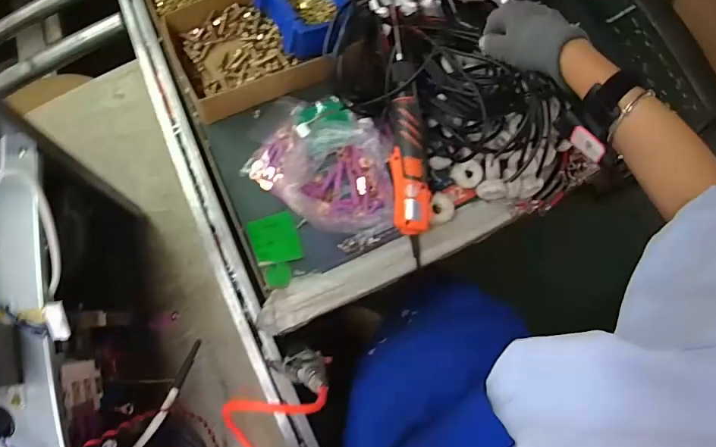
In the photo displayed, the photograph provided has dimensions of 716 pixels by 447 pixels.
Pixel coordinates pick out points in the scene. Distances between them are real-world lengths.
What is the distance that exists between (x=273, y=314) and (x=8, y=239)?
346mm

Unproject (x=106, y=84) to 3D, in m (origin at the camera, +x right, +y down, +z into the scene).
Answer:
(-0.419, -0.236, 0.678)

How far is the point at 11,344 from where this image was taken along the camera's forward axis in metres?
0.289

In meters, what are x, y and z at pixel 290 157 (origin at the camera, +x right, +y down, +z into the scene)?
(-0.090, -0.088, 0.617)

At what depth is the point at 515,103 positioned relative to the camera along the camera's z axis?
634mm

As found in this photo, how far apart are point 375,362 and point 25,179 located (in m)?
0.473

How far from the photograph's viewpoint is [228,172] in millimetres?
627

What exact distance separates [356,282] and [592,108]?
14.46 inches

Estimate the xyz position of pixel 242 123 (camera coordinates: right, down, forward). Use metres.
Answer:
(-0.166, -0.145, 0.649)

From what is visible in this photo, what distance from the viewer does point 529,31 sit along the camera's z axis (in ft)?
1.340

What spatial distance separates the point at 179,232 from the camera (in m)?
0.621

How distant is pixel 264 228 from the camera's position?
2.040 ft

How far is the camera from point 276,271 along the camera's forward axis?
59.5 cm

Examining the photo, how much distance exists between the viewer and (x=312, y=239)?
2.013ft

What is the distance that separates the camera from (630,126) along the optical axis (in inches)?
13.67

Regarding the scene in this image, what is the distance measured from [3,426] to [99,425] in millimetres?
133
